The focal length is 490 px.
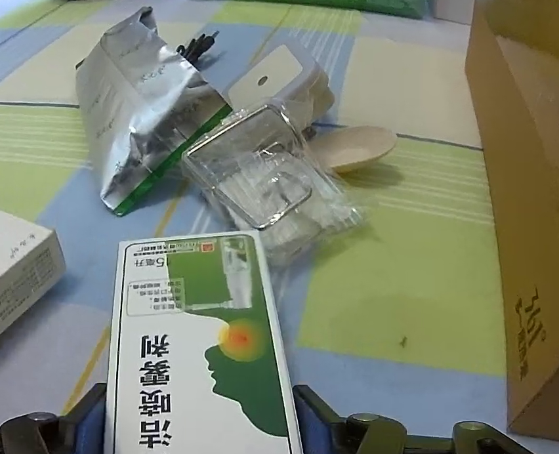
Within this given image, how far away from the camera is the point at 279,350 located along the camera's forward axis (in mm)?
131

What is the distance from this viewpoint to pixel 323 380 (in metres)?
0.173

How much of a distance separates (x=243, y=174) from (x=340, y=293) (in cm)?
7.0

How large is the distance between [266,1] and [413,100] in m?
0.242

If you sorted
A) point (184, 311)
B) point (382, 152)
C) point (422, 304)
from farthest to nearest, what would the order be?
point (382, 152)
point (422, 304)
point (184, 311)

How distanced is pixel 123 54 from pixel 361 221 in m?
0.161

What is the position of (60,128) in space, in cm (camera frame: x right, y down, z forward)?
(-14.4, -6.9, 30.2)

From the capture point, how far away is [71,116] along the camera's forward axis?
1.035 ft

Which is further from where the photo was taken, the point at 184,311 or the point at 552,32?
the point at 552,32

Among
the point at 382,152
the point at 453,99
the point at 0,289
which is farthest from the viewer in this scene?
the point at 453,99

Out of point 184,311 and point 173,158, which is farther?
point 173,158

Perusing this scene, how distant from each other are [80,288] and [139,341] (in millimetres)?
86

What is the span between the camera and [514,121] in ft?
0.734

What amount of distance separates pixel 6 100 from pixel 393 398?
35.0 cm

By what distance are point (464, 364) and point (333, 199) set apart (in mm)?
94

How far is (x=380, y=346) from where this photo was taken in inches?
7.32

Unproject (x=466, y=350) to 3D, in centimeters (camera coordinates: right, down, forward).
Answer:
(7.7, 4.8, 18.6)

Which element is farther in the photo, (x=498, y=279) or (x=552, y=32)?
(x=498, y=279)

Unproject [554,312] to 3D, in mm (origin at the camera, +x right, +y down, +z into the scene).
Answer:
(92, 25, 143)

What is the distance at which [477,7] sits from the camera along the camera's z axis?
0.333m

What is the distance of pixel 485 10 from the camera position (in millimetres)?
302

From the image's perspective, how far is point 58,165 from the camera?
27.1 centimetres

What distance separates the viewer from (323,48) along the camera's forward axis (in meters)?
0.402
